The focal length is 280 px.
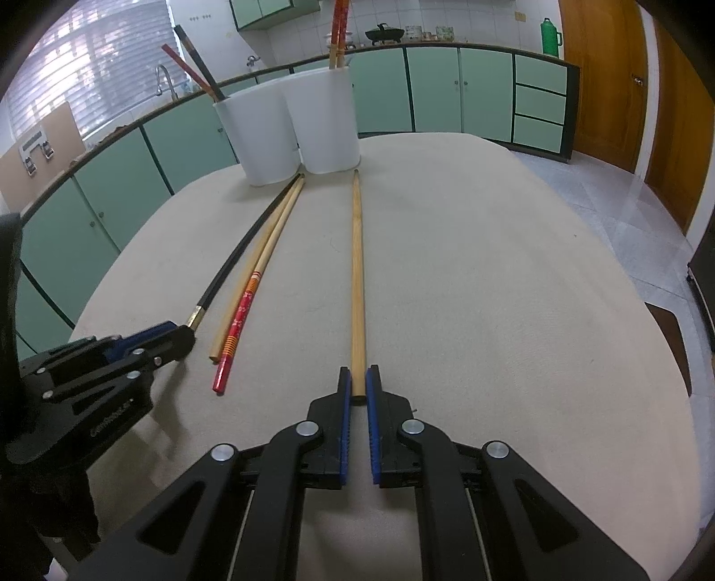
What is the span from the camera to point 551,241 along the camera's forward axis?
158mm

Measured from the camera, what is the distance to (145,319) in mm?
176

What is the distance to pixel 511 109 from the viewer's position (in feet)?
4.202

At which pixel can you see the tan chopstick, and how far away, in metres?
(357, 267), 0.165 metres

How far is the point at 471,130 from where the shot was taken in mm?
1547

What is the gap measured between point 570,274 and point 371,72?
2.104 metres

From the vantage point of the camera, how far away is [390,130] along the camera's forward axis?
1.805 metres

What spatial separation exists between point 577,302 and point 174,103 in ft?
5.650

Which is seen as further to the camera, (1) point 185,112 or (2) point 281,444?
(1) point 185,112

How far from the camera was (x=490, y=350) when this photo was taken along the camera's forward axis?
0.118 metres

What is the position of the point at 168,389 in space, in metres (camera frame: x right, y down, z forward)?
(-0.113, 0.052, 0.129)

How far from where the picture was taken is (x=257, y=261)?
7.25 inches

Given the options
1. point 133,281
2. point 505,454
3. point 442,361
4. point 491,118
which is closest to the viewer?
point 505,454

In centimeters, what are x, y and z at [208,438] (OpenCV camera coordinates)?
(-7.4, 6.7, 10.9)

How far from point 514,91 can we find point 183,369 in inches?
82.28

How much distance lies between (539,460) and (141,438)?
8.06 inches

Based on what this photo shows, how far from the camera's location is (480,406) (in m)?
0.102
